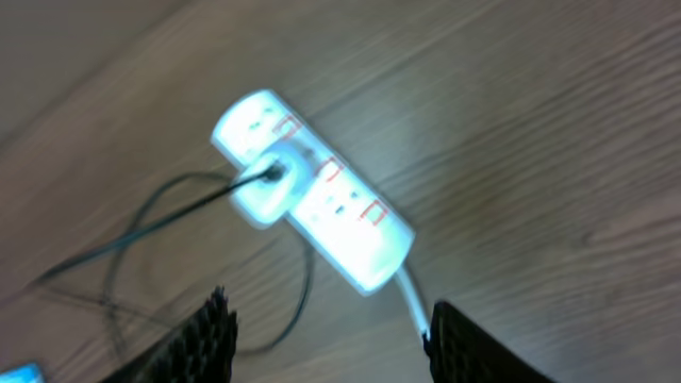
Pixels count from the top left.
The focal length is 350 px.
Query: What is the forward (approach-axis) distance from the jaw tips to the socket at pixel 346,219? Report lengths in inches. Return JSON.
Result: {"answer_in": 7.5}
